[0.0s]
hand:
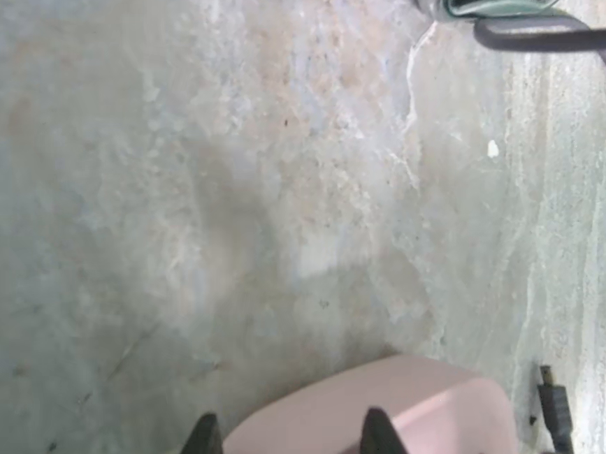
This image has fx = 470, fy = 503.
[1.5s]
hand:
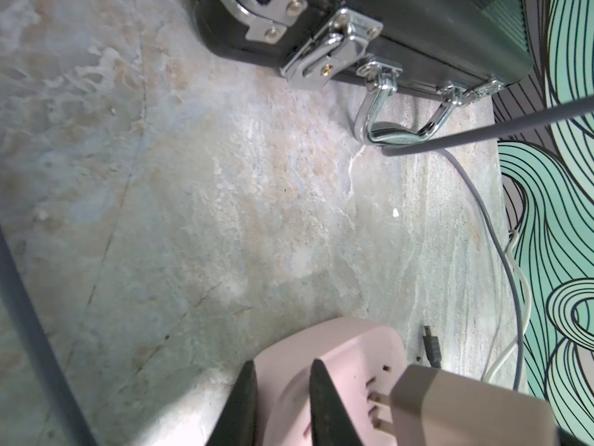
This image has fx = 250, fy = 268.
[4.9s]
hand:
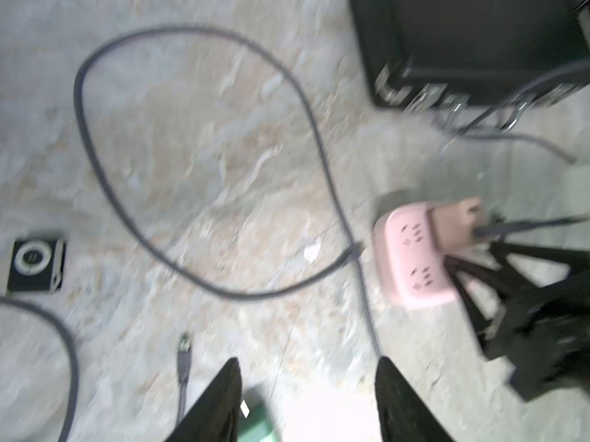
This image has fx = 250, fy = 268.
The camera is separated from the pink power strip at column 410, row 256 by 242 millimeters.
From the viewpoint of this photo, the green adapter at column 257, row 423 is 202 millimeters away.
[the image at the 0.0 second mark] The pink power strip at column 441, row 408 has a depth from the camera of 124 millimeters.
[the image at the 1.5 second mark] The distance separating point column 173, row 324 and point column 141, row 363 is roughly 15 millimeters.
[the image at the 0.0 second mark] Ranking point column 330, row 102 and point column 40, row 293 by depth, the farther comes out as point column 330, row 102.
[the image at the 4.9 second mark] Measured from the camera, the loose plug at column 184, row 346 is 222 millimeters away.
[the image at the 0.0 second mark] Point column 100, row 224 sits 95 millimeters from the camera.
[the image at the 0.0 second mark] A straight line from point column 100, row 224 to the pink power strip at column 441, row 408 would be 91 millimeters long.
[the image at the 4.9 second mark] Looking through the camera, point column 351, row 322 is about 251 millimeters away.
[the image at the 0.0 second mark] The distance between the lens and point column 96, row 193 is 94 millimeters.
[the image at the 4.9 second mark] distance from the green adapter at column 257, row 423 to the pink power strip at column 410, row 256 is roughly 194 millimeters
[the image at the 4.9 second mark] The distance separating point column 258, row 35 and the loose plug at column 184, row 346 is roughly 318 millimeters.
